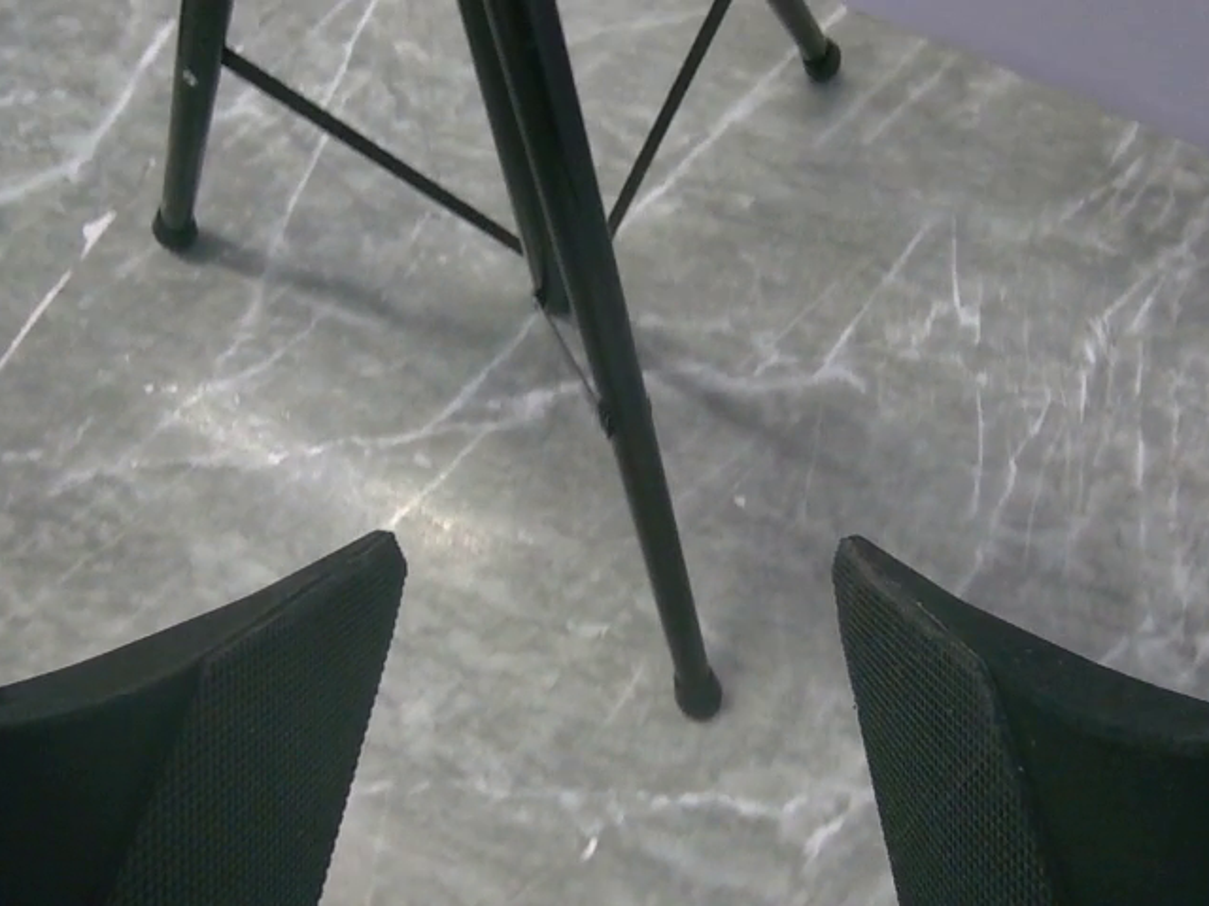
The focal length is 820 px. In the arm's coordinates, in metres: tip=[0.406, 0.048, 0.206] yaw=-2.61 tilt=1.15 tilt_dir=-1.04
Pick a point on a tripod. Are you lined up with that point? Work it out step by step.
Tripod: pixel (560, 240)
Going straight down, the gripper lands at: (631, 628)
Offset right in the picture ≈ -0.013 m
Offset up in the picture ≈ 0.074 m
Picture right, in the arm's axes = (cos(yaw), sin(yaw)) = (cos(-2.61), sin(-2.61)) = (-0.862, -0.507)
Picture up, in the arm's axes = (-sin(yaw), cos(yaw)) = (0.507, -0.862)
Move = offset right * picture right + offset up * picture up = -0.013 * (-0.862, -0.507) + 0.074 * (0.507, -0.862) = (0.049, -0.057) m
Target = tip + move = (0.406, 0.048) + (0.049, -0.057) = (0.455, -0.009) m
Length of the move = sqrt(0.049^2 + (-0.057)^2) = 0.075 m
Lined up (within 0.02 m)? 0.075 >= 0.02, so no
